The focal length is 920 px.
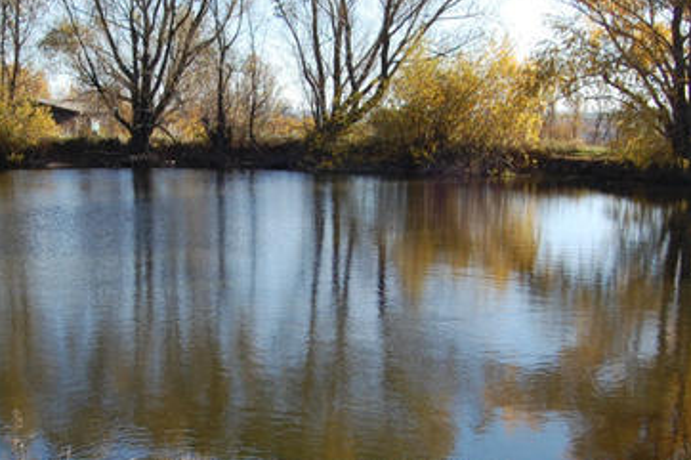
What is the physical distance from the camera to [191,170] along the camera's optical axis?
110 ft

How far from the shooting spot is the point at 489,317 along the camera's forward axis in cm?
1076

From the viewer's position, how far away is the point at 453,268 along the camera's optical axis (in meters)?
14.0

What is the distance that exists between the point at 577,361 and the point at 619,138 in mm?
21330

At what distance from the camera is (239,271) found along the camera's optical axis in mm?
13340

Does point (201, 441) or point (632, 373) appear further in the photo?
point (632, 373)

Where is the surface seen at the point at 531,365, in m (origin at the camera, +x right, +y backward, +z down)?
(1.73, -8.87, 1.30)

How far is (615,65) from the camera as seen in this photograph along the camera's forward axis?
2876cm

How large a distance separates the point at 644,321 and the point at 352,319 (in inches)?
133

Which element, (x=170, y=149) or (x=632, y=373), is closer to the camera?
(x=632, y=373)

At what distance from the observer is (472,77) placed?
31.8 meters

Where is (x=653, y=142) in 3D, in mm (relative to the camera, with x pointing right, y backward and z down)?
(8695, -28105, -2381)

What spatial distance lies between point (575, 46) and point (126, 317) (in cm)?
2215

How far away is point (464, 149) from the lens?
31.4m

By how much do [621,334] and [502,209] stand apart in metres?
11.8

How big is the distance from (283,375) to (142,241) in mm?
8490

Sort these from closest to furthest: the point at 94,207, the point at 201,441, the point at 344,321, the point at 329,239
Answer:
the point at 201,441 < the point at 344,321 < the point at 329,239 < the point at 94,207

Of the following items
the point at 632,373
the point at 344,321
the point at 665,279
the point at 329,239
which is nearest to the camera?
the point at 632,373

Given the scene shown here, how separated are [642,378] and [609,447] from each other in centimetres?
194

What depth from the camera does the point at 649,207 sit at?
22.9 metres

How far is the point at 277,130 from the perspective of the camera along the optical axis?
38.7 meters

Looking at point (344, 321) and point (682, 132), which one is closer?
point (344, 321)

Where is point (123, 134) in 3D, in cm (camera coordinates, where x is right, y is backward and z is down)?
(-1000, -4134, -422)
